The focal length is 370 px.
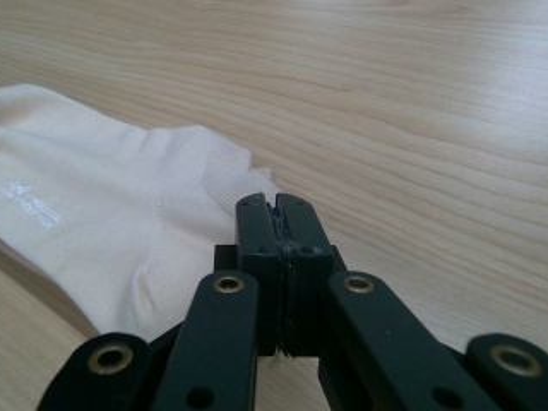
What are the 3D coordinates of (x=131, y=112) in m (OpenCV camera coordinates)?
(-0.085, -0.056, 0.215)

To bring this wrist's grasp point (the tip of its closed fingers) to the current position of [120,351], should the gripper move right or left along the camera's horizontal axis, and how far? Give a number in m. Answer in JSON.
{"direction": "left", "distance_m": 0.022}

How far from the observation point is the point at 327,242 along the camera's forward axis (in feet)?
0.28

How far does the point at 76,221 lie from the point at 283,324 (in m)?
0.12

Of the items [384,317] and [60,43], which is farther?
[60,43]

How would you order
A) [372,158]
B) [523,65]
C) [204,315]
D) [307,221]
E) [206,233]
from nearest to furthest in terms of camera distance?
[204,315]
[307,221]
[206,233]
[372,158]
[523,65]

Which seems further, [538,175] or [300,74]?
[300,74]

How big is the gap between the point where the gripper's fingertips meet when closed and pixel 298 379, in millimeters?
55

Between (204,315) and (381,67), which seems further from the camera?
(381,67)

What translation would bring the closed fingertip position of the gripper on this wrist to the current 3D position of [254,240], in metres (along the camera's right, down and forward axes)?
(-0.003, 0.001, -0.029)

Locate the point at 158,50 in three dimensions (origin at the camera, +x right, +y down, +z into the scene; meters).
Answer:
(-0.080, -0.107, 0.250)

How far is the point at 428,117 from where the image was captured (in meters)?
0.19

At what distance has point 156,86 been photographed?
227 millimetres

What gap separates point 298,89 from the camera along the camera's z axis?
0.21 meters

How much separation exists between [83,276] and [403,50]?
0.21 meters

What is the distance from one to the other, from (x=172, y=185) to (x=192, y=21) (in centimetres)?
16.3

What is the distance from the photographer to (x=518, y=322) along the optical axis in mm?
132

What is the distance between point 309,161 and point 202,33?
14.1 cm

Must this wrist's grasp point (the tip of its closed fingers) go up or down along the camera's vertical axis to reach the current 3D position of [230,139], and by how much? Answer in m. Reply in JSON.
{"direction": "up", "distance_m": 0.041}

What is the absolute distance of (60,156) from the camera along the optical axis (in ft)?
0.57

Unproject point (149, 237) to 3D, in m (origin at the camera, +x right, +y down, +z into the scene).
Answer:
(-0.051, 0.013, 0.149)

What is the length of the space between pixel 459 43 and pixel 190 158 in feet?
0.55

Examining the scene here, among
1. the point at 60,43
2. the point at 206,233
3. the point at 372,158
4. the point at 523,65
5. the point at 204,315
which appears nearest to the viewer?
the point at 204,315

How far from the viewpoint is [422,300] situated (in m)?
0.14

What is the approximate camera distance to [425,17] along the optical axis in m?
0.24

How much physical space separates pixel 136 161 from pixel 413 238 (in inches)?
5.04

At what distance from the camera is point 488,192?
0.16 metres
